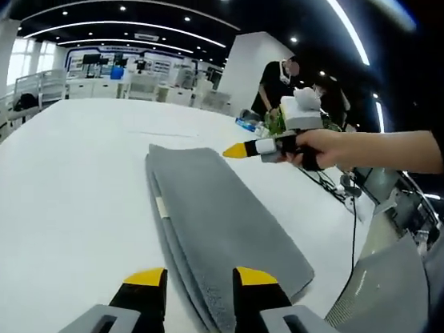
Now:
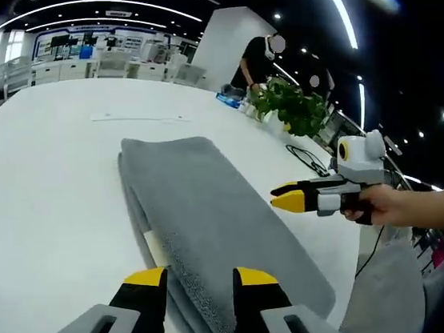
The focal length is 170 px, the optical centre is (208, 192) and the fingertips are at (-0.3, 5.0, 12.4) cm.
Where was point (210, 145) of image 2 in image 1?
[216, 155]
